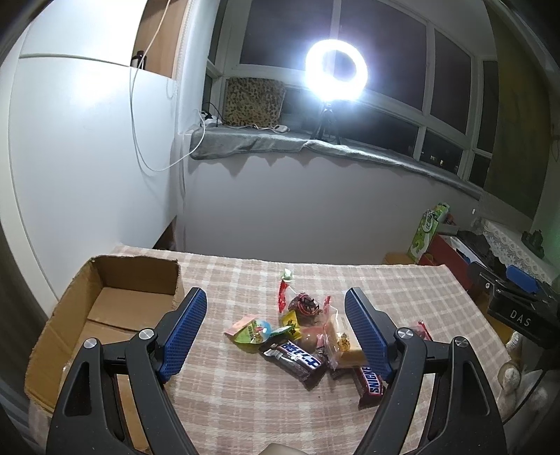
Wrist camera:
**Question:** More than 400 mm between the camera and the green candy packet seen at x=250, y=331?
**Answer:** Nope

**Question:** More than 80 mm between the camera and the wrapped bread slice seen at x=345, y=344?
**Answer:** Yep

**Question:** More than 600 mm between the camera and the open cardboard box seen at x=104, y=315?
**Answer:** Nope

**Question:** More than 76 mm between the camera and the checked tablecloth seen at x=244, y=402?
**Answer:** Yep

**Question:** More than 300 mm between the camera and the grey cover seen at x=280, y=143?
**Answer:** Yep

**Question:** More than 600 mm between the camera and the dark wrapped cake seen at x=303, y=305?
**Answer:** Nope

